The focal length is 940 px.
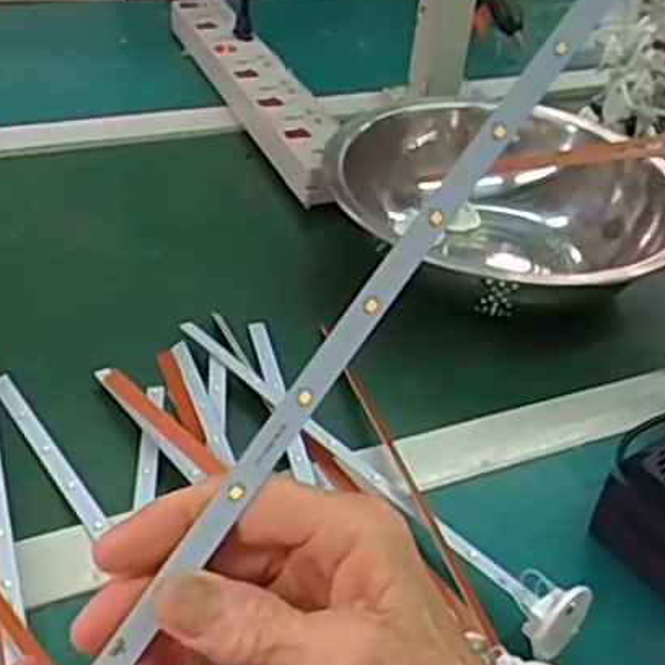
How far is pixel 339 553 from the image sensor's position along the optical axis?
0.890 feet

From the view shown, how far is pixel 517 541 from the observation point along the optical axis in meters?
0.503

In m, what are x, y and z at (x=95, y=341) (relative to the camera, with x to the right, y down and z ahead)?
(-0.149, 0.005, 0.595)

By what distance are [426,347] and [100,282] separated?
0.763ft

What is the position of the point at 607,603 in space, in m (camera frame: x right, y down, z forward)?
(0.136, 0.134, 0.468)

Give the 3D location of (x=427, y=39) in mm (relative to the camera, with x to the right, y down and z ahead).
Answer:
(95, -292, 918)

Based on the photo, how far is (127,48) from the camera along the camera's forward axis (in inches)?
38.36

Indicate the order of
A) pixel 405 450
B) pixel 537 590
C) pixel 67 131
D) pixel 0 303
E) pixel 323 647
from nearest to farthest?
pixel 323 647 < pixel 537 590 < pixel 405 450 < pixel 0 303 < pixel 67 131

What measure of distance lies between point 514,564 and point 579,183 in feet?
1.165

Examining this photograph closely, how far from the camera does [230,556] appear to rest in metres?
0.285

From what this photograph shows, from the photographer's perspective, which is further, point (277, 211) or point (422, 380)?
point (277, 211)

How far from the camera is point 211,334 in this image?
1.954 feet

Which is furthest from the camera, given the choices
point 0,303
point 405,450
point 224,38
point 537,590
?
point 224,38

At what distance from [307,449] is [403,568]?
246 mm

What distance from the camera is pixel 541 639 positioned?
421mm

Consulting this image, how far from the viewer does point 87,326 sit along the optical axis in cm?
60.9

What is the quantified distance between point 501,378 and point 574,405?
0.077m

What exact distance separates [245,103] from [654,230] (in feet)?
1.234

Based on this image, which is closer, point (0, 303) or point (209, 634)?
point (209, 634)

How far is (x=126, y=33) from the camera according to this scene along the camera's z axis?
1016mm

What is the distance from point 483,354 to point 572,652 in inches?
9.58

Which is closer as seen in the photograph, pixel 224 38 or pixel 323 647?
pixel 323 647

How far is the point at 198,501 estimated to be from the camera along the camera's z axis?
270mm
